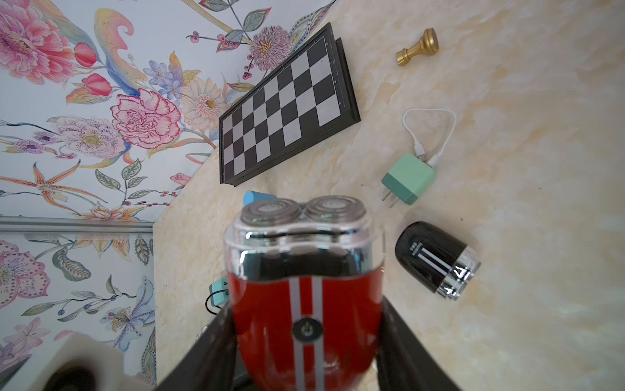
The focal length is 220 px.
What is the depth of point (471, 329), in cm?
22.0
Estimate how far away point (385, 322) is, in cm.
8.3
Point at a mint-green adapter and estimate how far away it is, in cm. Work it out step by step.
Pixel: (411, 175)
Edge pixels: (394, 165), (424, 190)
Size in the image = sqrt((424 - 394)^2 + (190 - 165)^2) = 39 px
Physical size ≈ 4.3 cm
Depth = focal length * physical size / size in the image = 220 * 4.3 / 39 = 24.3 cm
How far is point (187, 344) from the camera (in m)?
0.527
